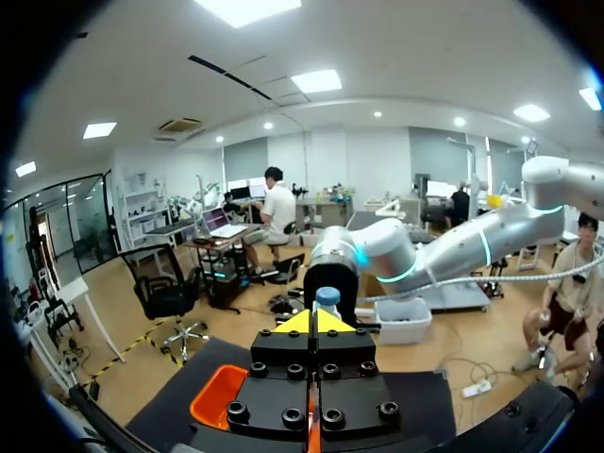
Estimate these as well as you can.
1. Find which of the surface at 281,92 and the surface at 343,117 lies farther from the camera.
the surface at 343,117
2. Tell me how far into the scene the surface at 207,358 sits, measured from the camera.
about 0.44 m
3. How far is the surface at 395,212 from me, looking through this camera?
about 2.23 m
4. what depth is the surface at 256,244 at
about 2.44 m
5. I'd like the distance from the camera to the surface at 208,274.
about 2.01 m
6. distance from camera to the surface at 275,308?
about 1.90 m
